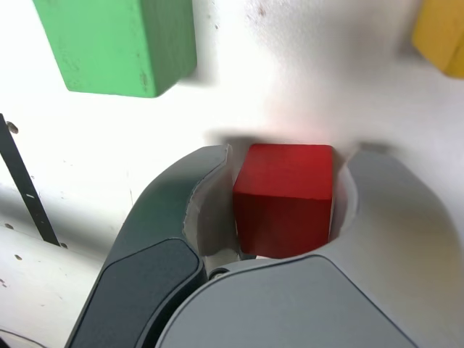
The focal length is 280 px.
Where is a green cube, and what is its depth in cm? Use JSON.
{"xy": [123, 47], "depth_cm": 9.2}
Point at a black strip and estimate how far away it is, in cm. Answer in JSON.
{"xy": [38, 215], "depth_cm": 25.8}
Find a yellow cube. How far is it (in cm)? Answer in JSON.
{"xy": [438, 32], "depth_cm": 7.9}
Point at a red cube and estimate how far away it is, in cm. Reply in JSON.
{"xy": [283, 188], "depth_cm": 11.4}
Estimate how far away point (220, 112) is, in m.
0.142
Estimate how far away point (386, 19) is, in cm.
10.0
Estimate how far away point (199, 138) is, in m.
0.155
